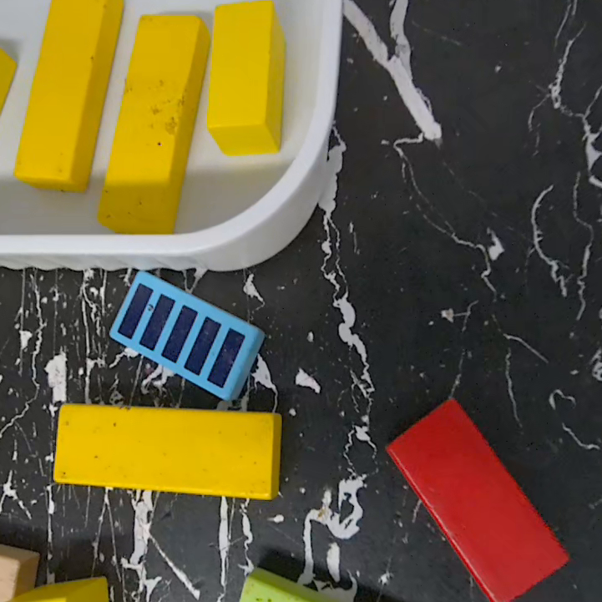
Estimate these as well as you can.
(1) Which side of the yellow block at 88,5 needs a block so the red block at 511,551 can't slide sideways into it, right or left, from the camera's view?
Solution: right
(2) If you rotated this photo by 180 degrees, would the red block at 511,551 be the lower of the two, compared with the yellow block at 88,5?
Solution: no
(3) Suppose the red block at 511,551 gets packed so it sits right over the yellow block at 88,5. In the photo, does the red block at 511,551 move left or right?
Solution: left
